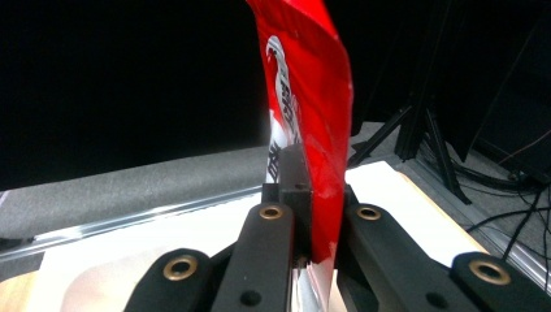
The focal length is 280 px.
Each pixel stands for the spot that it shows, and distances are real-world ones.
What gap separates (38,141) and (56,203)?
1.285ft

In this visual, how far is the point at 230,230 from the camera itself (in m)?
0.36

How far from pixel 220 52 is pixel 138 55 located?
0.27 metres

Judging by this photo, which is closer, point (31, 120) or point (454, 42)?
point (31, 120)

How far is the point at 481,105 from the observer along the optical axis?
43.24 inches

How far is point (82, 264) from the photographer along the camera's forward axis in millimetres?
336

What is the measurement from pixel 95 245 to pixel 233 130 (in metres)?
0.91

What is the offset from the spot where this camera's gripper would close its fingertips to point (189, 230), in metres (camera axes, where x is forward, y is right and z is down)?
(0.255, -0.120, 0.091)

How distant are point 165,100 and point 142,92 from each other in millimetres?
84

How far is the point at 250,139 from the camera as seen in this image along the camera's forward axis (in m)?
1.29

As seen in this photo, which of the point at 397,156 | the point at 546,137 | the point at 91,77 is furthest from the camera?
the point at 397,156

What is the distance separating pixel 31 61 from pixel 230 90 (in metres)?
0.63

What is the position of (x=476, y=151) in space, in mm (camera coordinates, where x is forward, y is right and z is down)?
(1428, 1025, -21)

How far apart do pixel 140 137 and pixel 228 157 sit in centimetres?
46.5

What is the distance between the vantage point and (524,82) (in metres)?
1.01

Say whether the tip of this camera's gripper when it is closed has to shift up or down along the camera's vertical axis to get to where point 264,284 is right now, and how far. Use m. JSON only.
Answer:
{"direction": "down", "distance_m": 0.017}

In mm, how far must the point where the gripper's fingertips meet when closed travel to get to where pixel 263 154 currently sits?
1386

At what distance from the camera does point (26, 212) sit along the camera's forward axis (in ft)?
4.05

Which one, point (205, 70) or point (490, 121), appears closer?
point (205, 70)

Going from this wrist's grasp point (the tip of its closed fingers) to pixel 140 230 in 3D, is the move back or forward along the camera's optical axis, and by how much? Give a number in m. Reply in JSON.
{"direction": "forward", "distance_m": 0.258}

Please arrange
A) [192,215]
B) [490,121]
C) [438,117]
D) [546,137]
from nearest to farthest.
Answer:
1. [192,215]
2. [546,137]
3. [490,121]
4. [438,117]

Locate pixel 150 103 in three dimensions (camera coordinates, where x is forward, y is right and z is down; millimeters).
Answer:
(1052, -466, -195)

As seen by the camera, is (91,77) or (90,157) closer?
(91,77)

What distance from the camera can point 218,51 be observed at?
1000 millimetres

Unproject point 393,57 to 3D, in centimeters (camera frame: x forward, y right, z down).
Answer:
(119.9, 50.4, -41.7)

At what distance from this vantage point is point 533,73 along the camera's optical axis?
97.6 centimetres

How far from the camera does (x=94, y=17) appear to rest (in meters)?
0.83
